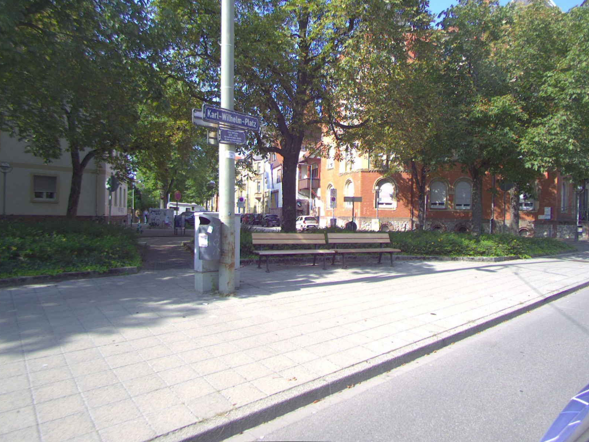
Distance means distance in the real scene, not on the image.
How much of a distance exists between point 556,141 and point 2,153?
92.3 feet

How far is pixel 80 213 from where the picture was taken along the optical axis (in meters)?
24.3

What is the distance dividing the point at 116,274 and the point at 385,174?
75.9ft

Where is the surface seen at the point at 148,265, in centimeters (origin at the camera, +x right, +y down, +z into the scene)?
(-346, 102, 863)

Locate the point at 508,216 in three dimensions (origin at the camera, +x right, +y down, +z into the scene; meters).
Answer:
(17.24, -0.38, 29.63)

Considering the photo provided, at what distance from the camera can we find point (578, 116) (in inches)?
513

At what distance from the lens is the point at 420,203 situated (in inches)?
1108

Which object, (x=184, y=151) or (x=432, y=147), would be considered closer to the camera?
(x=184, y=151)

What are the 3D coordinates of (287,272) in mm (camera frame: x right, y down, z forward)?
(-164, 1110, 8250)

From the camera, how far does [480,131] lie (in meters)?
14.2

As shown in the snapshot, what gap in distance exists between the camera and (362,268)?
9126 mm

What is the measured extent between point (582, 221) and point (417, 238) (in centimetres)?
2351

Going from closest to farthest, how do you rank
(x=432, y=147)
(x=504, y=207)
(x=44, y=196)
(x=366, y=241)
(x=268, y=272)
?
(x=268, y=272) → (x=366, y=241) → (x=432, y=147) → (x=44, y=196) → (x=504, y=207)

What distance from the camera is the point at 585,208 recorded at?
112 feet

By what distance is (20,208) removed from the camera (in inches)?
873

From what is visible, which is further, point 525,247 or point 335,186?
point 335,186

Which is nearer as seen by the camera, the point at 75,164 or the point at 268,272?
the point at 268,272

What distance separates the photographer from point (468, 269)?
31.8 ft

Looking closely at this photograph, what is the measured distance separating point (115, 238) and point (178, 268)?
5.77ft

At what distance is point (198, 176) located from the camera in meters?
48.9

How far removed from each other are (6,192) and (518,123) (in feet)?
92.8

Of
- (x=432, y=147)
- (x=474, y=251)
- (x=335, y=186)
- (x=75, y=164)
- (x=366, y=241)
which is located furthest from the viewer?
(x=335, y=186)

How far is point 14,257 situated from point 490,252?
1271 cm
